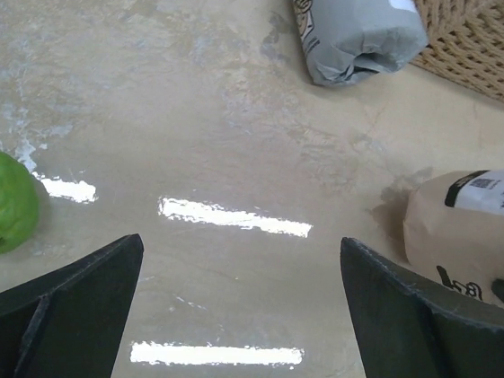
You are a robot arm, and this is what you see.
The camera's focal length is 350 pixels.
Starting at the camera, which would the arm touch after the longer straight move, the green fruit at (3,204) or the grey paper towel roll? the grey paper towel roll
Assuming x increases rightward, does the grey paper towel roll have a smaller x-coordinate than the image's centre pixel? no
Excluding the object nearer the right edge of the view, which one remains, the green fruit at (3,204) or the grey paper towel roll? the green fruit
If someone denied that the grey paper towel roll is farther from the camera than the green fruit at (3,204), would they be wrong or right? wrong
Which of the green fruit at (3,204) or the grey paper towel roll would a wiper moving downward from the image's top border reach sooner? the grey paper towel roll
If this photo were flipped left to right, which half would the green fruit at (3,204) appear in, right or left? right
